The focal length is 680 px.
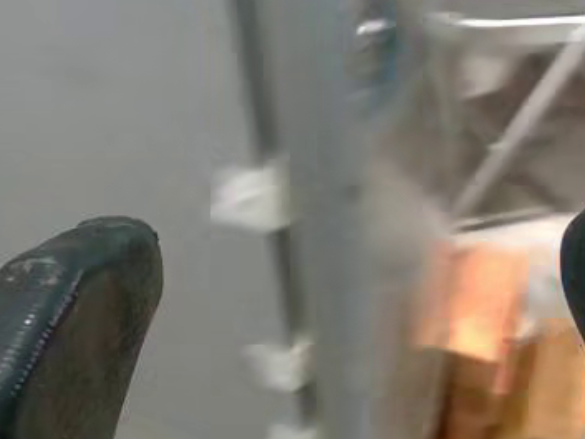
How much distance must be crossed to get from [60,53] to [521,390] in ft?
2.56

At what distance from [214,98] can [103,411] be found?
0.668ft

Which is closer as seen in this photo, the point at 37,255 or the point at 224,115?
the point at 37,255

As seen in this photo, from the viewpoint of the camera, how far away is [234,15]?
24.7 cm

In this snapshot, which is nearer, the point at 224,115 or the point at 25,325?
the point at 25,325

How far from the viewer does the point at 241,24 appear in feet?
0.81

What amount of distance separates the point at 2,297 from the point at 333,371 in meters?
0.31

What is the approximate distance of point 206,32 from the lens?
25.4cm

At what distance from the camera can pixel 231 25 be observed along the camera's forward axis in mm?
249

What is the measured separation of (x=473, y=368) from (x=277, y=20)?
64.2cm

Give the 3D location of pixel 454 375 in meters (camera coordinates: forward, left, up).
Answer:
(0.810, -0.197, -0.188)

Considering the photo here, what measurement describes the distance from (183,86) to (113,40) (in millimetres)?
33

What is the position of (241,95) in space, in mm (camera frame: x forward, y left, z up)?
(266, 20, 49)

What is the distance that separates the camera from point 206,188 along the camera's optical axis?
0.30 meters

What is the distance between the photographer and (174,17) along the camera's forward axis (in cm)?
25.5

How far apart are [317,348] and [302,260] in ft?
0.20

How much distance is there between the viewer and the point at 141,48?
0.27m

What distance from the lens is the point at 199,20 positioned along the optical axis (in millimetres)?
252

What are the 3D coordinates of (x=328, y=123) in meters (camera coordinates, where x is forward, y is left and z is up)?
(0.272, -0.015, 0.039)

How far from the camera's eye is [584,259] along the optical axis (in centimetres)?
9.4
